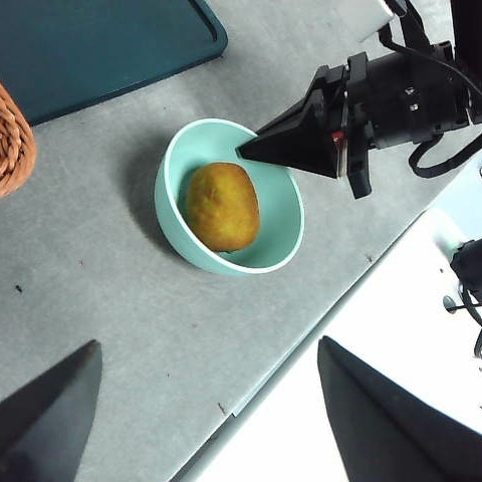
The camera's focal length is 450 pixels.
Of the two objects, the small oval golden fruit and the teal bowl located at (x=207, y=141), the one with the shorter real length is the small oval golden fruit.
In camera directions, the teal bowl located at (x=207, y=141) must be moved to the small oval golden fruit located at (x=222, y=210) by 11 millimeters to the right, 56 millimeters down and 27 millimeters back.
